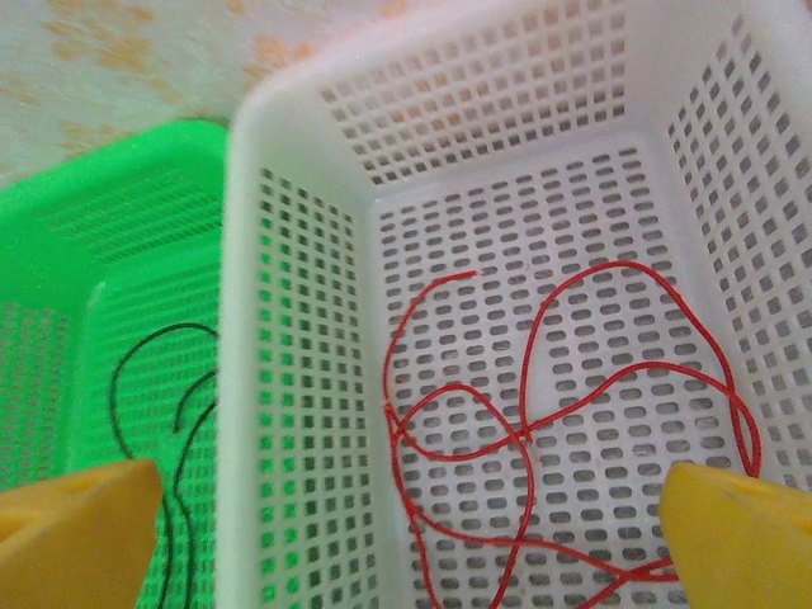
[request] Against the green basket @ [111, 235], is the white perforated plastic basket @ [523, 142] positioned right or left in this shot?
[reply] Right
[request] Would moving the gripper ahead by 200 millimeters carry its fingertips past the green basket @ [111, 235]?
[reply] No
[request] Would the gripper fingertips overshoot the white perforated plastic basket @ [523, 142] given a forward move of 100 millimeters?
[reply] No
